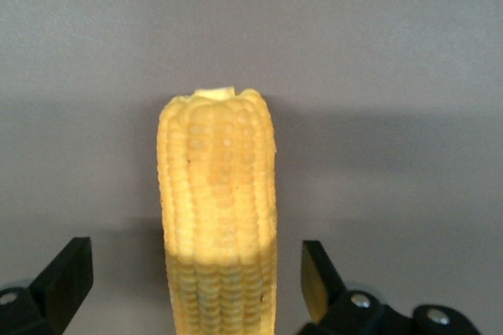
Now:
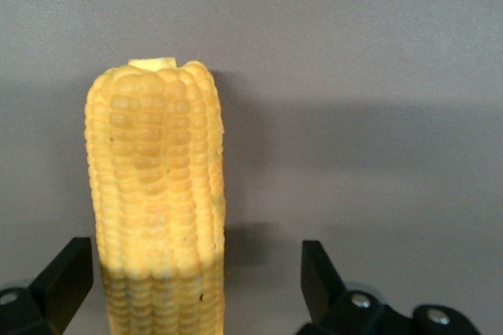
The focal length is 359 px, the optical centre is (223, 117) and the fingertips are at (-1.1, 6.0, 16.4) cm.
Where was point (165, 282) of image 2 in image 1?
[233, 285]
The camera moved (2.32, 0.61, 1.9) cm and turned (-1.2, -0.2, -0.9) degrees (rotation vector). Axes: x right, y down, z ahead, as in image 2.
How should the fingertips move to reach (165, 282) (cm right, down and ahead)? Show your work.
In image 1: (233, 285)
Lens distortion: small
Corrected for the turn = (233, 285) rotated by (1.2, 0.2, 0.9) degrees = (232, 276)
Shift in x = 232 - 165 = 67 px
Pixels from centre = 232 - 223 = 9 px
Depth = (focal length * move right - pixels from centre * move ahead) / shift = (359 * 2.32 - 9 * 1.9) / 67 = (832.88 - 17.1) / 67 = 815.78 / 67 = 12.2 cm
Right of the camera = (x - centre x) * depth / focal length = (165 - 223) * 12.2 / 359 = -2.0 cm
Down from the camera = (y - centre y) * depth / focal length = (282 - 117) * 12.2 / 359 = 5.6 cm
Offset = (right, down, depth) - fingertips = (-2.0, 5.6, 12.2) - (-1.1, 6.0, 16.4) = (-0.9, -0.4, -4.2) cm
Would closing now pinch that exact spot? maybe
